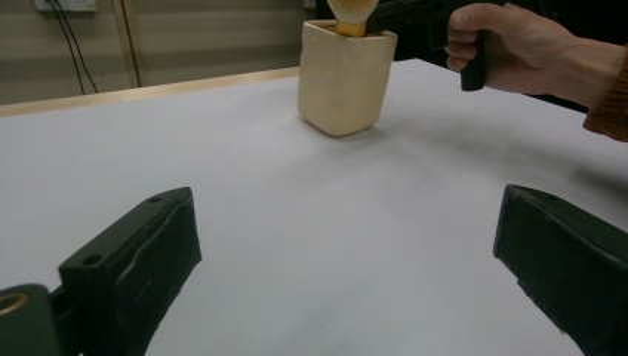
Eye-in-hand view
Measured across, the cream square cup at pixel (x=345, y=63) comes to 97mm.
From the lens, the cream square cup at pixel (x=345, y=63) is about 311mm away.
